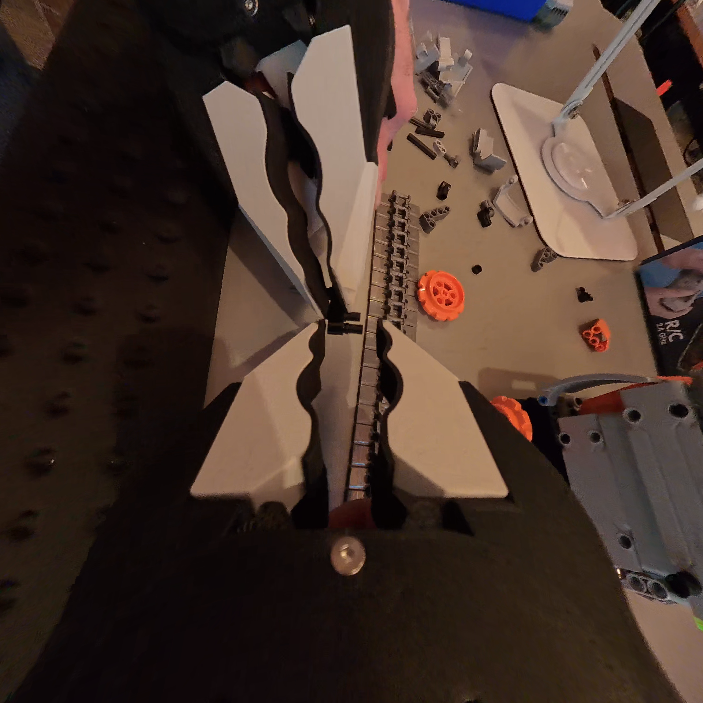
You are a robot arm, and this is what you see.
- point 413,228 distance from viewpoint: 23.7 cm
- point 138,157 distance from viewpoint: 15.6 cm
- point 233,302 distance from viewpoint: 17.4 cm
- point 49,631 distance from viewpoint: 10.1 cm
